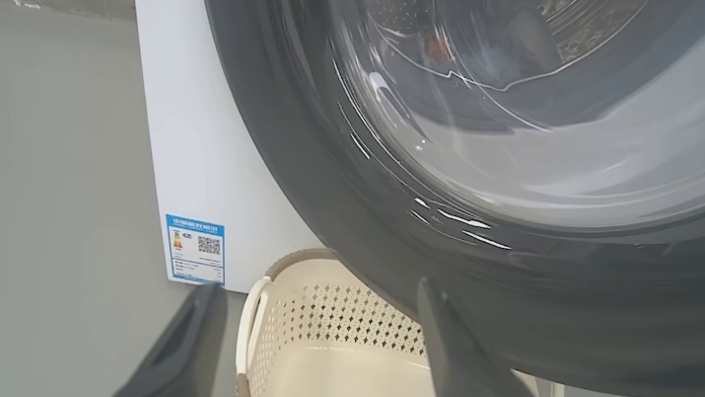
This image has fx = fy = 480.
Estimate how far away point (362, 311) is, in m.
0.572
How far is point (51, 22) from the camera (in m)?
1.044
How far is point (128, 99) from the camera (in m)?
0.874
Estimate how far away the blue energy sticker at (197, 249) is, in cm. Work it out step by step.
True size: about 6.5 cm
Opposite edges: (169, 249), (223, 249)
Apparent size = 223 - 169 = 54 px
Depth = focal length * true size / apparent size = 480 * 6.5 / 54 = 57.8 cm
